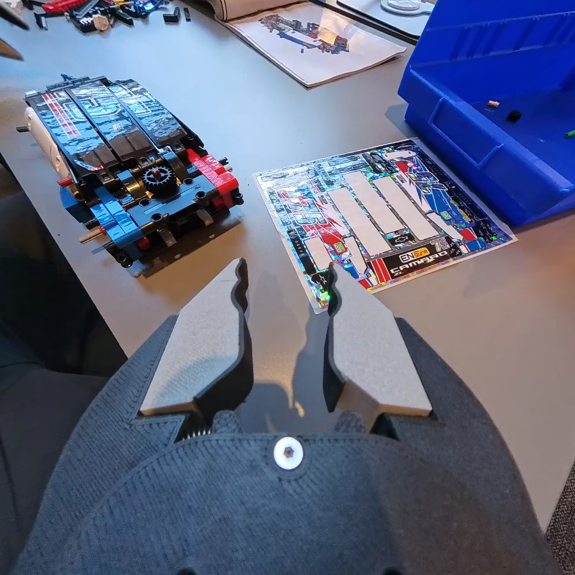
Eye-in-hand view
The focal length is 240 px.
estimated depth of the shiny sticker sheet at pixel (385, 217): 224 mm
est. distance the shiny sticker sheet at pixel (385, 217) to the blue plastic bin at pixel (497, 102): 264 mm
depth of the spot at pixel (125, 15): 396 mm
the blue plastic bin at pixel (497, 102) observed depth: 310 mm
